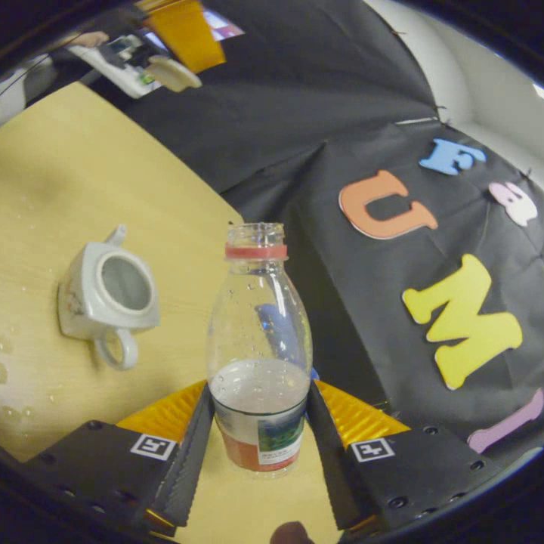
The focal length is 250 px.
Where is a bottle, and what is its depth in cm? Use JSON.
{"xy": [258, 338], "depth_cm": 10.7}
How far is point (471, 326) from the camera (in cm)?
49.4
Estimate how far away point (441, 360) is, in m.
0.513
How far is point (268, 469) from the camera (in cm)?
12.0
